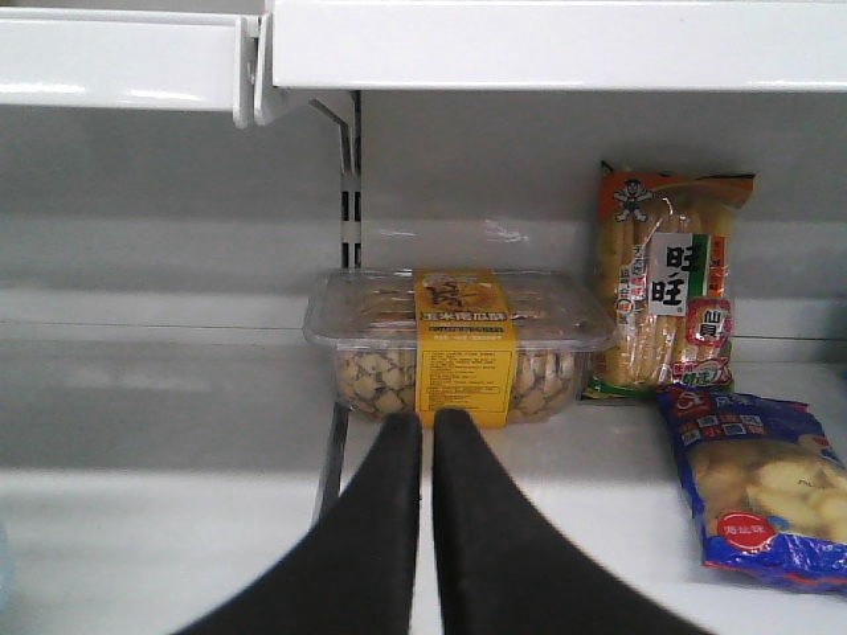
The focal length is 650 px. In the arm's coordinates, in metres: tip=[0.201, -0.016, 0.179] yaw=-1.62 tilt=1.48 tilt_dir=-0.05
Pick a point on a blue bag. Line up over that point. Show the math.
Blue bag: pixel (761, 495)
Where the gripper would land: (423, 543)
Gap right in the picture ≈ 0.215 m
Gap up in the picture ≈ 0.208 m
Picture right, in the arm's axes = (cos(yaw), sin(yaw)) = (cos(-1.62), sin(-1.62)) = (-0.049, -0.999)
Picture up, in the arm's axes = (-sin(yaw), cos(yaw)) = (0.999, -0.049)
Move = gap right · picture right + gap up · picture up = 0.215 · (-0.049, -0.999) + 0.208 · (0.999, -0.049) = (0.197, -0.225) m
New position = tip + move = (0.201, -0.016) + (0.197, -0.225) = (0.398, -0.241) m
Length of the move = √(0.197² + (-0.225)²) = 0.299 m
Lined up to begin with (within 0.02 m)? 0.299 ≥ 0.02, so no
